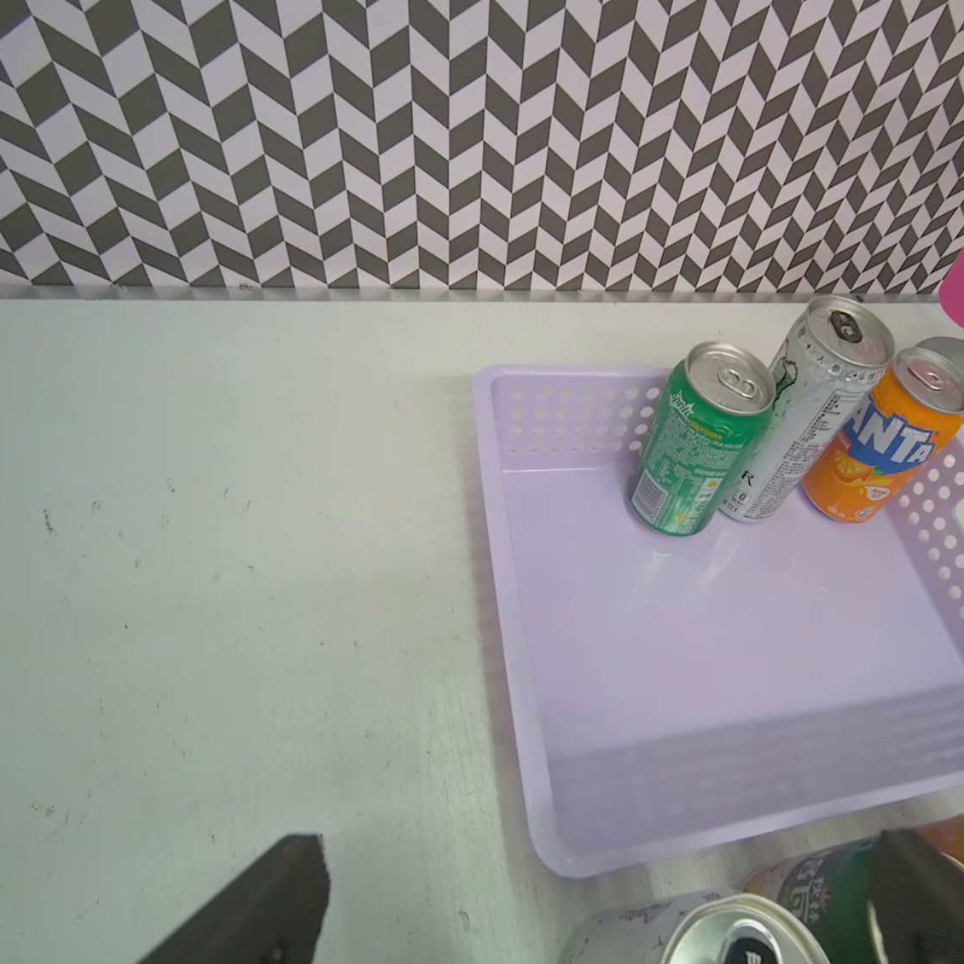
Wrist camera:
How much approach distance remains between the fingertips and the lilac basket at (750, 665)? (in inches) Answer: ~8.9 inches
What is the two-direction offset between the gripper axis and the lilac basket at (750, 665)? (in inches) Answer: Right: 4.6 inches / down: 6.1 inches
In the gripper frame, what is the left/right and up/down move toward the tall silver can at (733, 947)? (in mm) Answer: Right: 45 millimeters / down: 82 millimeters
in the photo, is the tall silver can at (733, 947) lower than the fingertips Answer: Yes
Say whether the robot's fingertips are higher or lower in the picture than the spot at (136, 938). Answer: Higher
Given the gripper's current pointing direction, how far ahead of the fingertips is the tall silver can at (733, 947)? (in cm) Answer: ~3.0 centimeters
